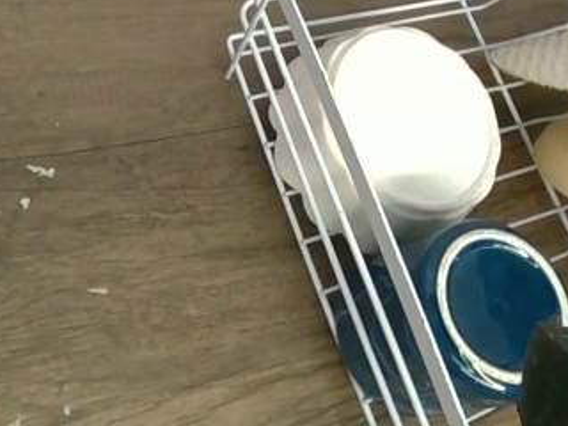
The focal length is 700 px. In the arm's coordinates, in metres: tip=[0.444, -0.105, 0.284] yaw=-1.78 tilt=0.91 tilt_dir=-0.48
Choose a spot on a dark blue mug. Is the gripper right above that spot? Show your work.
Dark blue mug: pixel (483, 281)
Spot straight below the gripper: (13, 422)
Gap right in the image ≈ 0.198 m
Gap up in the image ≈ 0.058 m
Image right, in the arm's axes = (cos(yaw), sin(yaw)) = (cos(-1.78), sin(-1.78)) = (-0.208, -0.978)
Image up, in the arm's axes = (-sin(yaw), cos(yaw)) = (0.978, -0.208)
Move = gap right · image right + gap up · image up = 0.198 · (-0.208, -0.978) + 0.058 · (0.978, -0.208) = (0.016, -0.206) m
New position = tip + move = (0.444, -0.105) + (0.016, -0.206) = (0.460, -0.311) m
Distance to move = √(0.016² + (-0.206)²) = 0.207 m
Lined up (within 0.02 m)? 0.207 ≥ 0.02, so no
